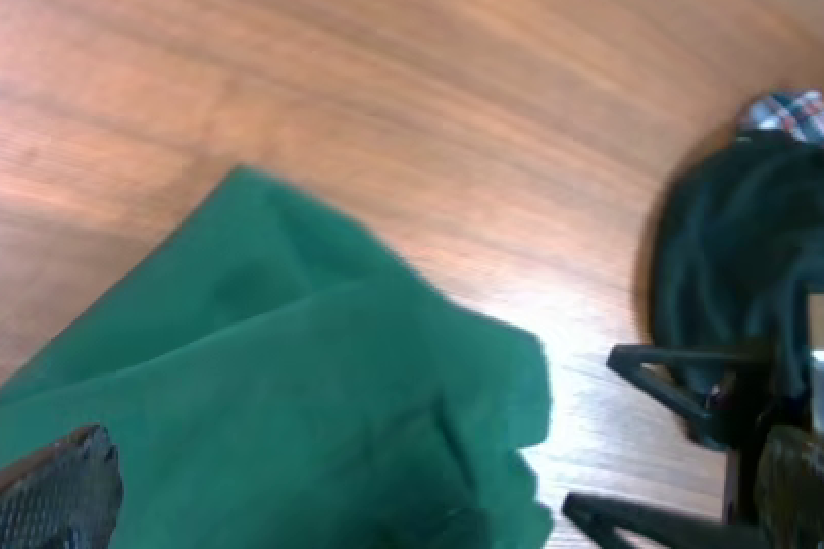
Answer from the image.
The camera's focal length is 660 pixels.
1. How far away from the viewer does the green cloth located at 323,407 sit?
Somewhere near 0.362 meters.
2. Where is the green cloth located at 323,407 left-right relative to the gripper fingers, and how far?
0.066 meters left, more or less.
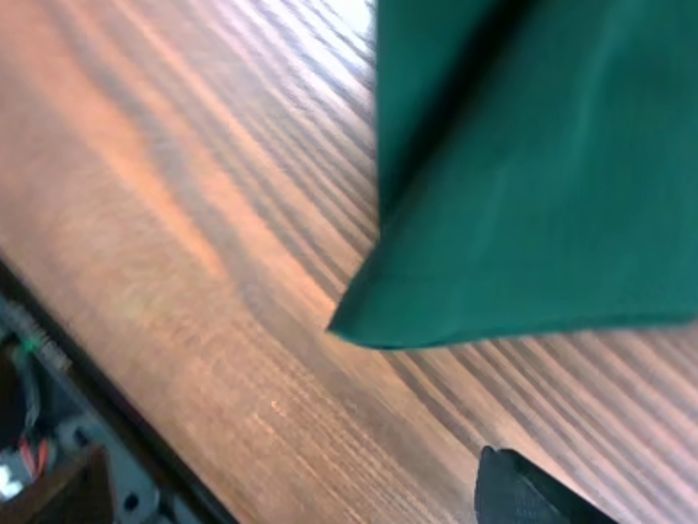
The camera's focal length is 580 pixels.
3. How far away from the viewer does the green cloth located at 631,84 sit?
Somewhere near 0.185 meters.
4. Where is the green cloth located at 631,84 left-right relative to the gripper fingers, and how far?
0.104 meters right, more or less.
